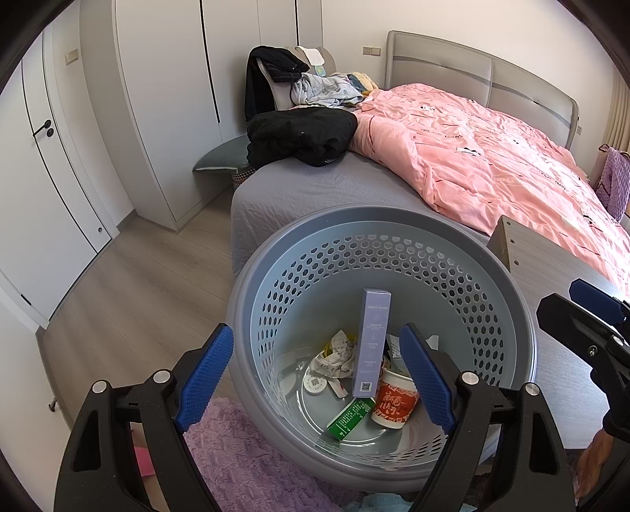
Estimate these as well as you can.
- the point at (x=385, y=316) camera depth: 29.3 cm
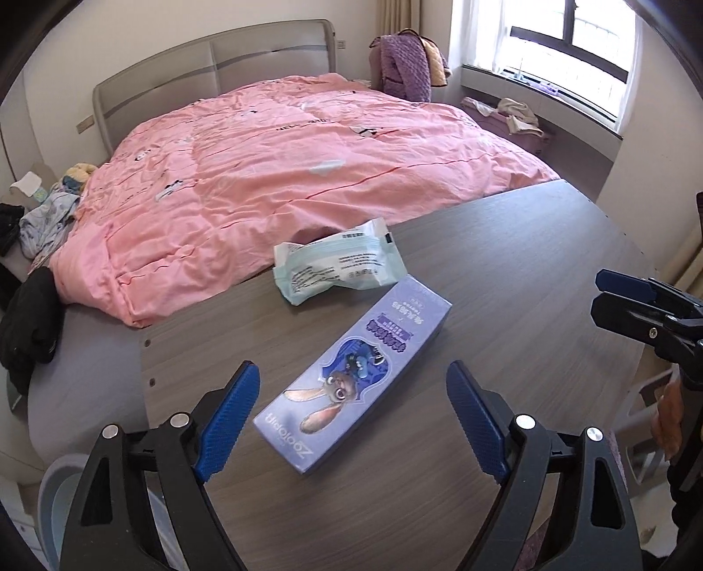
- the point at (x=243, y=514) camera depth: 12.5 cm
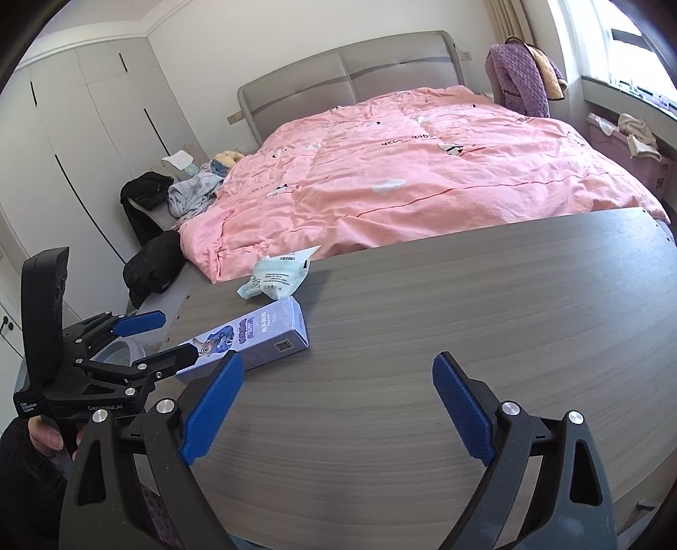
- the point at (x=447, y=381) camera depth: 9.6 cm
